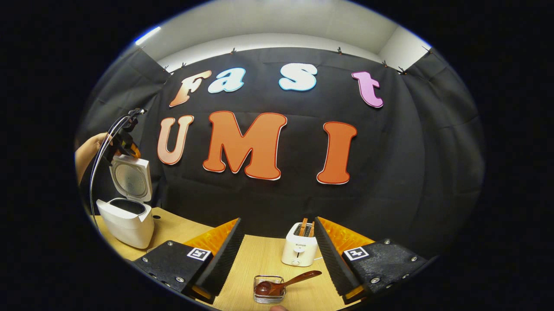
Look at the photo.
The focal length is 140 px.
Estimate the distance that separates the spot at pixel column 343, row 216 and the white toaster @ column 298, row 250. Answer in a sentence.
Answer:
It comes to 0.316 m.
what is distance between the spot at pixel column 162, row 134 and the spot at pixel column 293, row 170
Tell me briefly.
Answer:
Best guess: 0.789 m.
Would you say the spot at pixel column 162, row 134 or the white toaster @ column 298, row 250 is farther from the camera? Answer in a sentence.
Answer:
The spot at pixel column 162, row 134 sits farther back.
